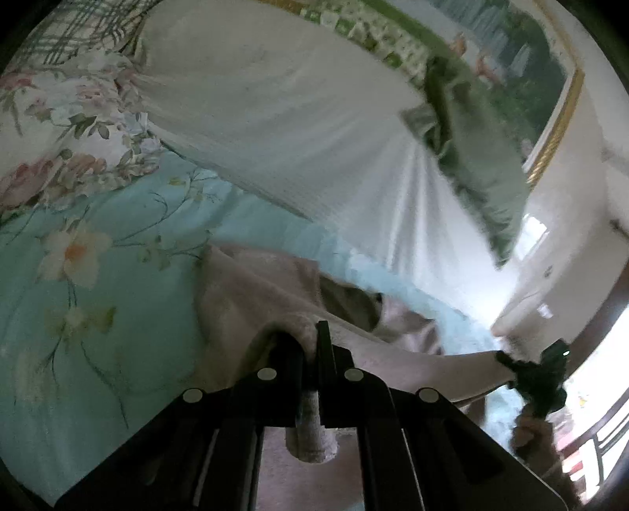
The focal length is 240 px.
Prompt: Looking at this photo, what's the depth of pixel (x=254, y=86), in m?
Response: 0.335

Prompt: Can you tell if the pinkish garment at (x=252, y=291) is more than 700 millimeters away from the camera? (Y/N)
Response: N

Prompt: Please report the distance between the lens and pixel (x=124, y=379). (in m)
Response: 0.149

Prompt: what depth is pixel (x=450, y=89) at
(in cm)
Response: 40.1

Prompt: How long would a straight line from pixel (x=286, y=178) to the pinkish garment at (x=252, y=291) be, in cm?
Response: 24.8

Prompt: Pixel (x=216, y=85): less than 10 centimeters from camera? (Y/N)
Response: N

